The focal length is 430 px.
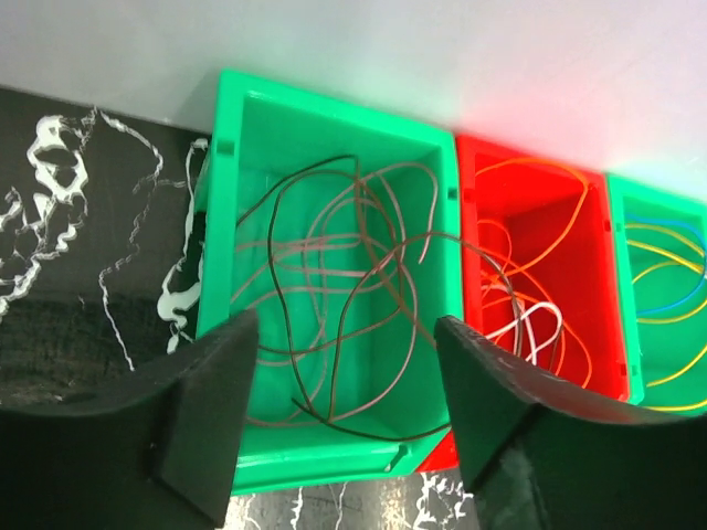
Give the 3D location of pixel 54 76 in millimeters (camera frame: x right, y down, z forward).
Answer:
(-139, -89, 197)

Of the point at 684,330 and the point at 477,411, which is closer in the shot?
the point at 477,411

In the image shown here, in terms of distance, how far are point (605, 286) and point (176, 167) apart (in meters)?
0.260

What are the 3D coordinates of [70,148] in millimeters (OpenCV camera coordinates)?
(-143, -61, 214)

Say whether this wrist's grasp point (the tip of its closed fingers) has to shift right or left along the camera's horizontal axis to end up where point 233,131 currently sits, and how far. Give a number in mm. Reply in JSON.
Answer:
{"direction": "left", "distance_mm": 47}

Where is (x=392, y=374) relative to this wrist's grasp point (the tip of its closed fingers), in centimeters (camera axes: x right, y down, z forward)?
(2.2, 3.8, 8.5)

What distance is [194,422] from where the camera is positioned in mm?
88

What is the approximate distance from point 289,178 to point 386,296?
0.090 m

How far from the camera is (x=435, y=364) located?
0.203 metres

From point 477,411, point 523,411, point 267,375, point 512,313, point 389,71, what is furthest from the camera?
point 512,313

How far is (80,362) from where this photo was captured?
0.202 m

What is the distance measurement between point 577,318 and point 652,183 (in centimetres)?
11.2

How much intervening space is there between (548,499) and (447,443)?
164 mm

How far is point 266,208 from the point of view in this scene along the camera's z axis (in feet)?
0.818

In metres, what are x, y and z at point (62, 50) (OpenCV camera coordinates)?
(-0.122, -0.092, 0.178)

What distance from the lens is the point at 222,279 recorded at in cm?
16.1

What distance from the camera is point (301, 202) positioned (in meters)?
0.258

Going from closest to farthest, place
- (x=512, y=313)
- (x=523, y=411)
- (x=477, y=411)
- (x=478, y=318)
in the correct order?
1. (x=523, y=411)
2. (x=477, y=411)
3. (x=478, y=318)
4. (x=512, y=313)

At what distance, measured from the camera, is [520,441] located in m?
0.079

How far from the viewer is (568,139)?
9.32 inches

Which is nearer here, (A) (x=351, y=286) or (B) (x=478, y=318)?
(B) (x=478, y=318)

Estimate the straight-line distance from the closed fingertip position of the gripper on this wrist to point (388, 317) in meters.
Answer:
0.097

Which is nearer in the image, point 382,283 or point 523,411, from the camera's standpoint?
point 523,411

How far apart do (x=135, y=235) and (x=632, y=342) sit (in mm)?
288

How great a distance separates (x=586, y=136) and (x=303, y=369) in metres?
0.202

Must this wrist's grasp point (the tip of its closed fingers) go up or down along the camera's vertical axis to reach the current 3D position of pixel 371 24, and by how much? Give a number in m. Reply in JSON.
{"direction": "up", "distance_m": 0.109}

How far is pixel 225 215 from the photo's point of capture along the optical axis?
16.5 cm
